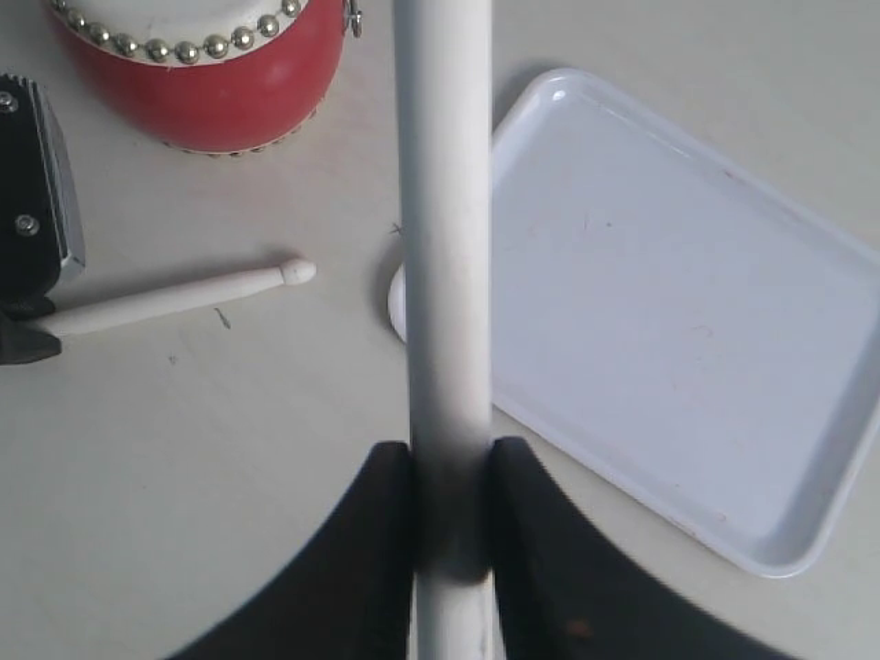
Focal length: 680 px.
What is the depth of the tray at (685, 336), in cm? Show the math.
Real size ≈ 19.8 cm
Opposite edges: (582, 462), (758, 183)
Apparent size = √((758 - 582)² + (462 - 183)²) = 330 px
Depth = focal length × real size / apparent size = 680 × 19.8 / 330 = 40.8 cm
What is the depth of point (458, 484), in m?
0.107
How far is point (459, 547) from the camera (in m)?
0.109
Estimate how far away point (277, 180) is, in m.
0.380
